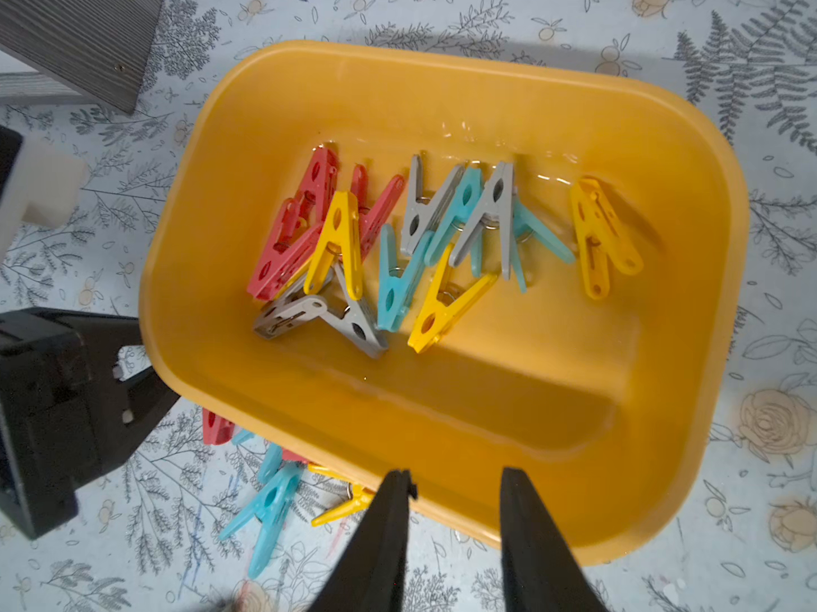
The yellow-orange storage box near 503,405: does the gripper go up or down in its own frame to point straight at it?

Down

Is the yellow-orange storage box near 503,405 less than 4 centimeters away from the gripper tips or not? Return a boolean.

False

